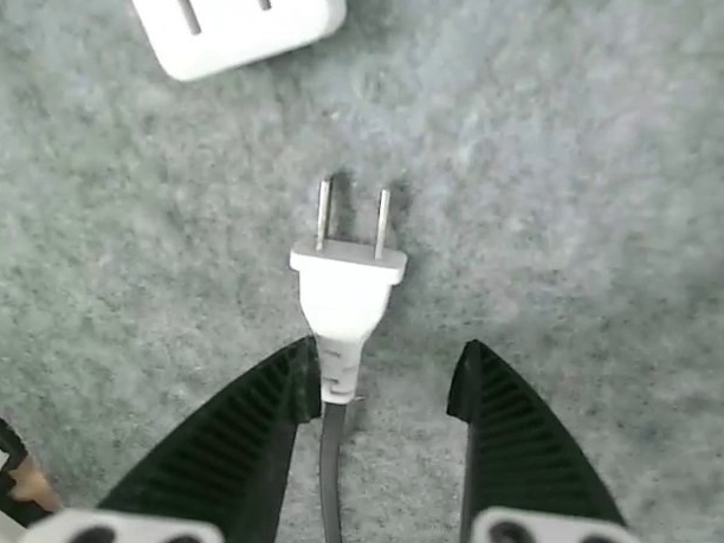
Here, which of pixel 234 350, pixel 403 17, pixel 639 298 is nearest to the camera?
pixel 403 17

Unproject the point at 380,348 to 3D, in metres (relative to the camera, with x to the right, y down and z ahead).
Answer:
(0.005, 0.020, 0.136)

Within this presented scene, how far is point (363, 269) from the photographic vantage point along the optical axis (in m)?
0.111

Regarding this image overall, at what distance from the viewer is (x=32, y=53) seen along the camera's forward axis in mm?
110

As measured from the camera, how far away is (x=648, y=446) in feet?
0.458

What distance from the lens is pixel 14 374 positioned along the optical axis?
0.159m

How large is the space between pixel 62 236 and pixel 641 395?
0.484ft

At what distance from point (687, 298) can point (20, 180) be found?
0.153m

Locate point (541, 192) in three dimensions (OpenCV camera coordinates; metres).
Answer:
(0.037, -0.016, 0.109)

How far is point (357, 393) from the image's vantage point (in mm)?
145

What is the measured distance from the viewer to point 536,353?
0.426 ft

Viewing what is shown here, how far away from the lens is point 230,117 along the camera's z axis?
11.1 centimetres

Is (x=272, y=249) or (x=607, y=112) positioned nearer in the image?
(x=607, y=112)

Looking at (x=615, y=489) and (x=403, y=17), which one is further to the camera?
(x=615, y=489)

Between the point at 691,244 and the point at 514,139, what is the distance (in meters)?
0.044

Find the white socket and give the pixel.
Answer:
[236,21]

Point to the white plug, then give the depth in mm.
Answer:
(348,282), 113 mm

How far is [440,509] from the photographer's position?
0.540ft
